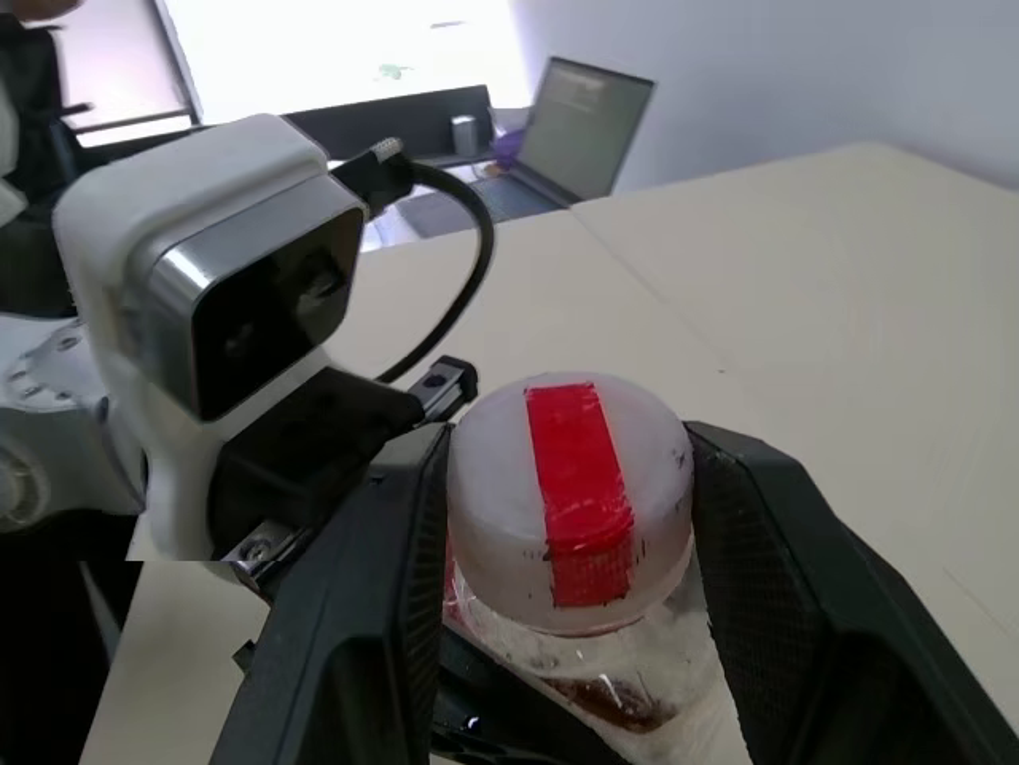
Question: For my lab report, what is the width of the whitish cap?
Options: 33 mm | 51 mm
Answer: 33 mm

